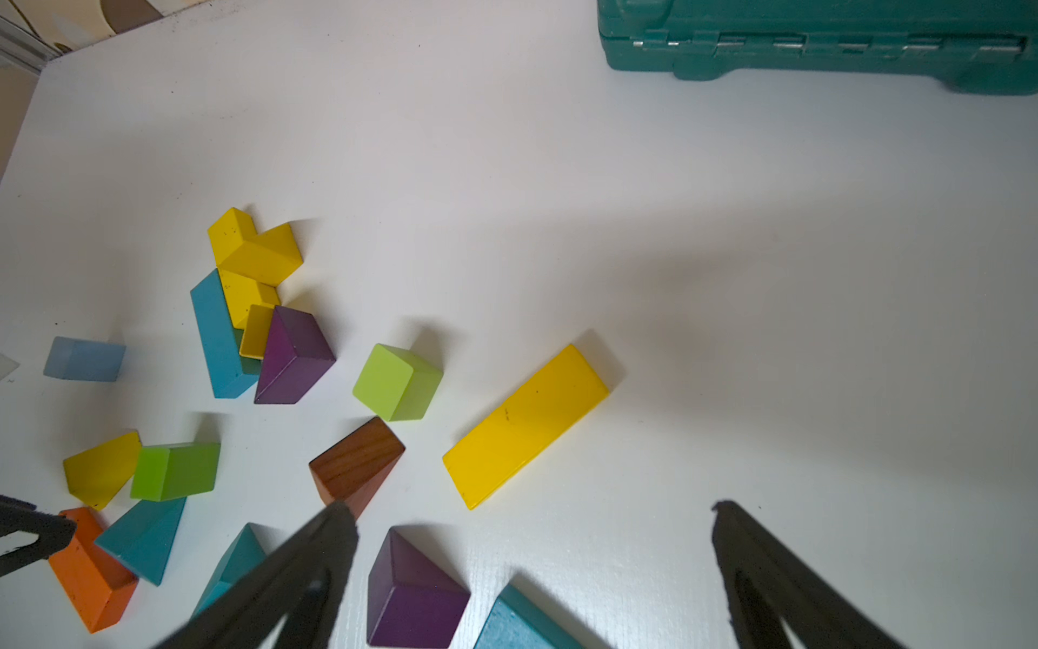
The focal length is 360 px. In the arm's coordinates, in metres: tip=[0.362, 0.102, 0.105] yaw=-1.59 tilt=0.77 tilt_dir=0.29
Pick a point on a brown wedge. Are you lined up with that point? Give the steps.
Brown wedge: at (357, 463)
Going straight down, the gripper lands at: (582, 475)
Gap right in the image ≈ -0.123 m
Gap up in the image ≈ 0.002 m
Image right, in the arm's axes = (cos(yaw), sin(yaw)) = (cos(-1.59), sin(-1.59)) = (-0.019, -1.000)
Image up, in the arm's axes = (-sin(yaw), cos(yaw)) = (1.000, -0.019)
Move = gap right × image right + gap up × image up = -0.123 × (-0.019, -1.000) + 0.002 × (1.000, -0.019) = (0.004, 0.123) m
Target = tip + move = (0.362, 0.102) + (0.004, 0.123) = (0.366, 0.225) m
Length of the move = √(0.004² + 0.123²) = 0.123 m
Lined up (within 0.02 m)? 0.123 ≥ 0.02, so no
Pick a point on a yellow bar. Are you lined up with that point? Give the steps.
Yellow bar: at (527, 425)
Going straight down, the gripper lands at: (582, 475)
Gap right in the image ≈ -0.024 m
Gap up in the image ≈ 0.023 m
Image right, in the arm's axes = (cos(yaw), sin(yaw)) = (cos(-1.59), sin(-1.59)) = (-0.019, -1.000)
Image up, in the arm's axes = (-sin(yaw), cos(yaw)) = (1.000, -0.019)
Move = gap right × image right + gap up × image up = -0.024 × (-0.019, -1.000) + 0.023 × (1.000, -0.019) = (0.023, 0.024) m
Target = tip + move = (0.362, 0.102) + (0.023, 0.024) = (0.385, 0.126) m
Length of the move = √(0.023² + 0.024²) = 0.033 m
Lined up (within 0.02 m)? 0.033 ≥ 0.02, so no
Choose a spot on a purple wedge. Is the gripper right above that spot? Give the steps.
Purple wedge: at (415, 590)
Going straight down, the gripper lands at: (582, 475)
Gap right in the image ≈ -0.078 m
Gap up in the image ≈ -0.050 m
Image right, in the arm's axes = (cos(yaw), sin(yaw)) = (cos(-1.59), sin(-1.59)) = (-0.019, -1.000)
Image up, in the arm's axes = (-sin(yaw), cos(yaw)) = (1.000, -0.019)
Move = gap right × image right + gap up × image up = -0.078 × (-0.019, -1.000) + (-0.050) × (1.000, -0.019) = (-0.049, 0.079) m
Target = tip + move = (0.362, 0.102) + (-0.049, 0.079) = (0.313, 0.181) m
Length of the move = √((-0.049)² + 0.079²) = 0.093 m
Lined up (within 0.02 m)? 0.093 ≥ 0.02, so no
